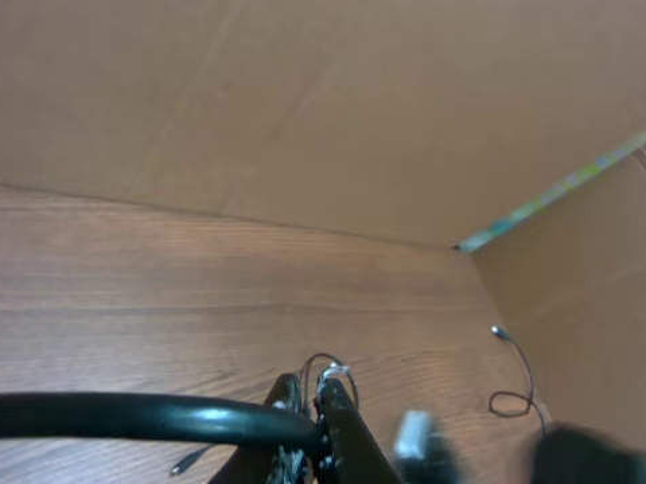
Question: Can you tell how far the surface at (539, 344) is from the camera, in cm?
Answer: ~101.9 cm

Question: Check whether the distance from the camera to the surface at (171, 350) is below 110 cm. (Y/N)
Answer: Y

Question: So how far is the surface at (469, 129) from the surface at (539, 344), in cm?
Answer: ~58.4 cm

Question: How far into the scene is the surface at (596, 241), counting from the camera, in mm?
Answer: ~950 mm

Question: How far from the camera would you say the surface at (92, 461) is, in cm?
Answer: ~42.8 cm

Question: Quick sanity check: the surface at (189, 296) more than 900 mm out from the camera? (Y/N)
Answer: N

